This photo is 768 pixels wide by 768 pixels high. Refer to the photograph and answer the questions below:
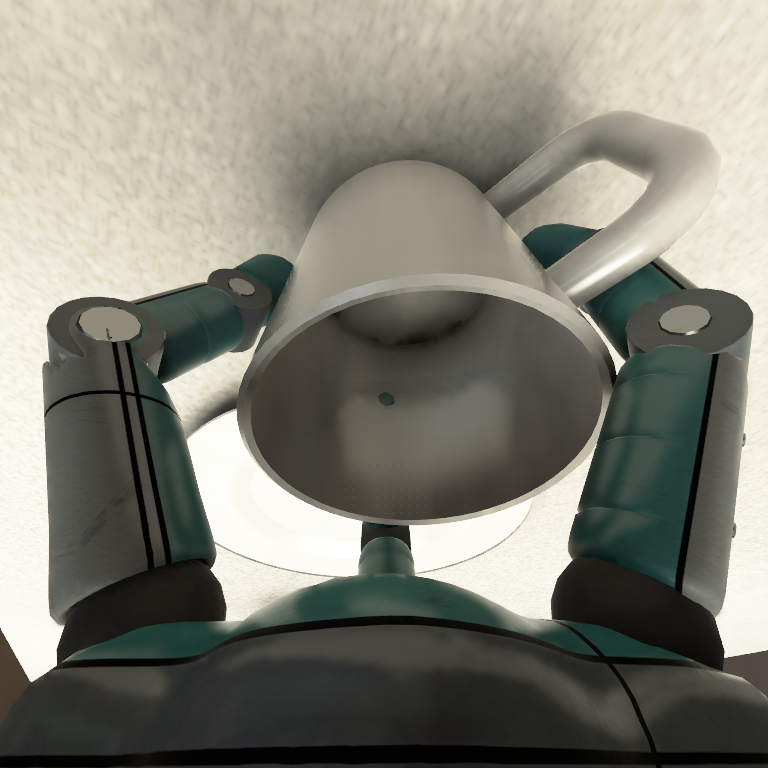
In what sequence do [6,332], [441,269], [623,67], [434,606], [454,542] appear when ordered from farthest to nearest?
[454,542] → [6,332] → [623,67] → [441,269] → [434,606]

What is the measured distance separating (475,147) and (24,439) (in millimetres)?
317

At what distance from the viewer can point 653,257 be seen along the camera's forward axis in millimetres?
70

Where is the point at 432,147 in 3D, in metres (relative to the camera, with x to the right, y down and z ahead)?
(0.017, -0.083, 0.129)

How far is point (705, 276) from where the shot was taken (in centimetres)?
16.3

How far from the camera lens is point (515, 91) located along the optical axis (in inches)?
4.67

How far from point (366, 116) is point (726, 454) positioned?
0.13 metres

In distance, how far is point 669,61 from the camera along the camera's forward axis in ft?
0.37

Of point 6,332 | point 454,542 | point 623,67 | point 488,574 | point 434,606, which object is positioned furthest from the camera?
point 488,574

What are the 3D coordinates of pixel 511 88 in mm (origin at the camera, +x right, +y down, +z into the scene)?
(41, -95, 118)

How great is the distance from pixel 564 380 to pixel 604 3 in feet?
0.36

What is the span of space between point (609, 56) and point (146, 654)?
0.18 meters

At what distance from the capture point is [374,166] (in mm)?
128

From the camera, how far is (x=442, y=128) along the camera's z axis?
0.13m

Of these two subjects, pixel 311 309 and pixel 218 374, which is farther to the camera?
pixel 218 374

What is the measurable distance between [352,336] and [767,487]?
34.6 cm

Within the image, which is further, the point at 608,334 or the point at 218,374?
the point at 218,374

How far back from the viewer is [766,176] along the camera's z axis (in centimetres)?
13.6

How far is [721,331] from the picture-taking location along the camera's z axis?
0.198ft

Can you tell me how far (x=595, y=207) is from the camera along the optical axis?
0.14 m

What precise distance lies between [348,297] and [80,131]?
0.452 ft

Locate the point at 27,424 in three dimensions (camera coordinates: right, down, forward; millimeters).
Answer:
(-226, 26, 232)

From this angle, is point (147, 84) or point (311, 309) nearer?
point (311, 309)
